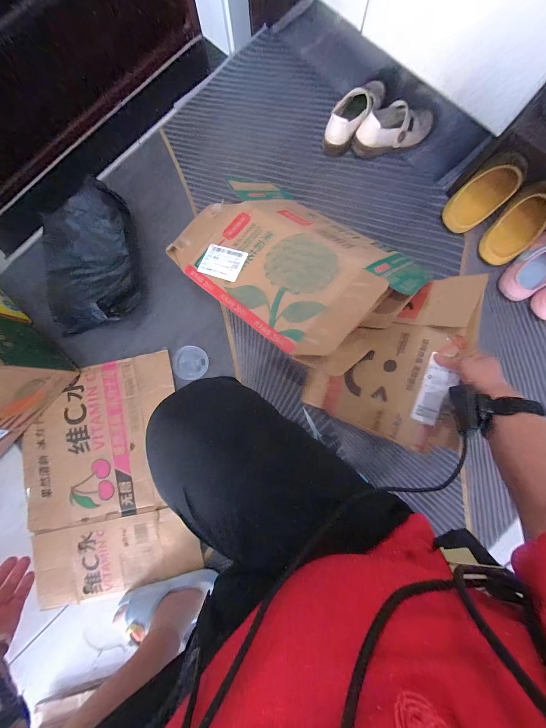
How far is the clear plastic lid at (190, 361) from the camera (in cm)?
65.8
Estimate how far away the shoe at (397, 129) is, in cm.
66.8
